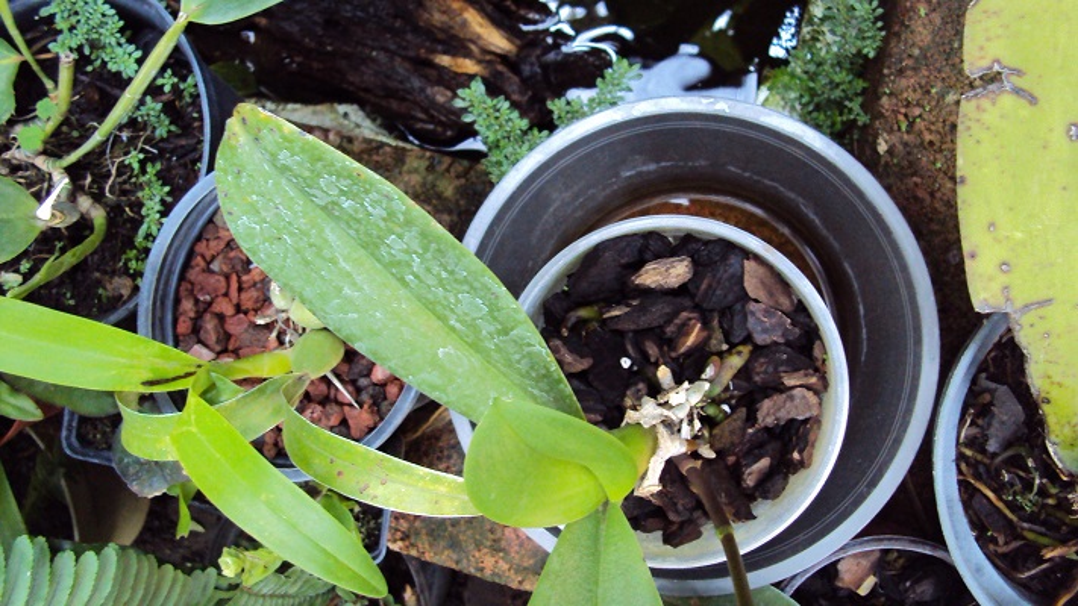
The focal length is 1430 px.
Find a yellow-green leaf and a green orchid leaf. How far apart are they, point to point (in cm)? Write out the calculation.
Yellow-green leaf: at (269, 502), depth ≈ 48.4 cm
Green orchid leaf: at (381, 268), depth ≈ 48.5 cm
Gap across the image ≈ 8.8 cm
Depth gap = 48.5 − 48.4 = 0.1 cm
Total distance = √(gap across the image² + depth gap²) = √(8.8² + 0.1²) = 8.8 cm
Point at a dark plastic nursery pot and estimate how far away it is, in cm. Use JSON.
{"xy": [783, 215], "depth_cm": 58.6}
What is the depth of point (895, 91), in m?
0.607
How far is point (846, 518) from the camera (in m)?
0.558
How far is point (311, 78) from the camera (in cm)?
67.4
